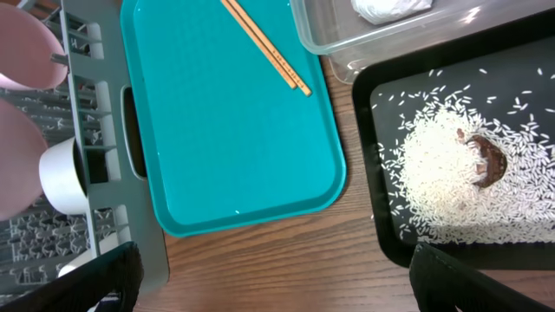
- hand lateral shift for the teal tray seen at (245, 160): 0.040 metres to the left
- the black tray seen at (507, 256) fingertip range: 0.250 metres
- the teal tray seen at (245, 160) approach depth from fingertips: 0.262 metres
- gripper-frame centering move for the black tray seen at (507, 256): 0.198 metres to the right, then 0.106 metres down
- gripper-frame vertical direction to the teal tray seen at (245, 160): down
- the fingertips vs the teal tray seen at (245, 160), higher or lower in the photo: lower
